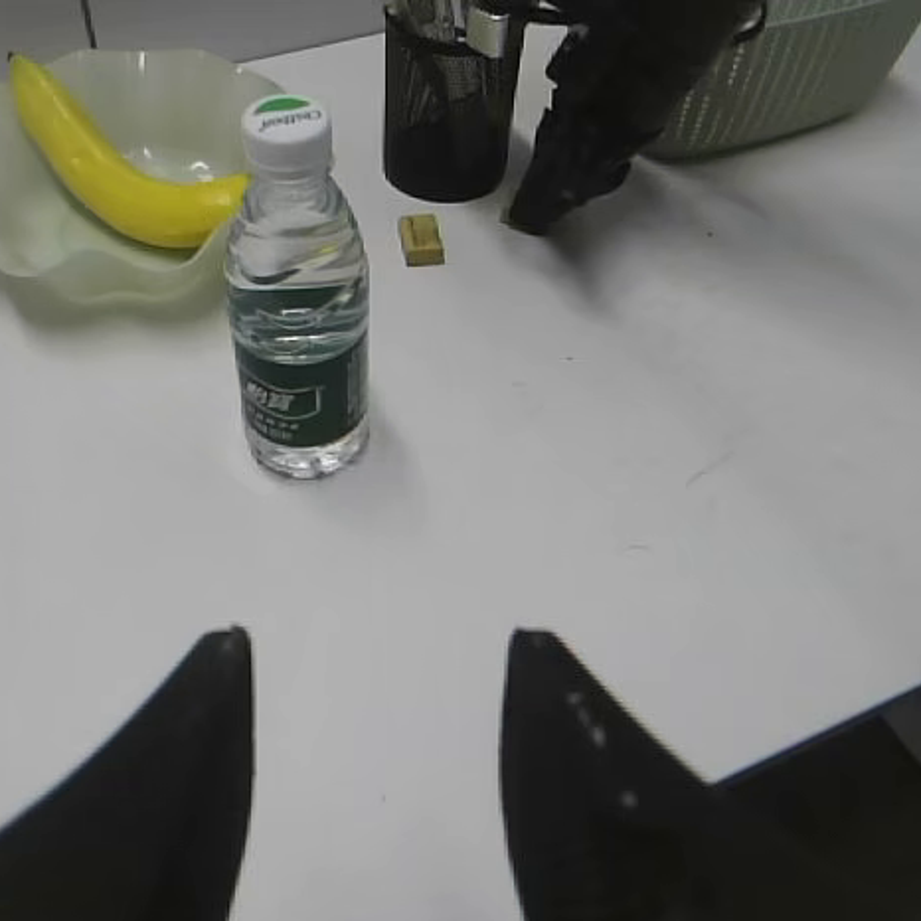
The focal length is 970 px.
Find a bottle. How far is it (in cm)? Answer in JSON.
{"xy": [299, 317], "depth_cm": 37.4}
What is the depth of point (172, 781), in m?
0.083
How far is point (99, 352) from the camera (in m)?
0.504
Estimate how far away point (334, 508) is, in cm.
43.7
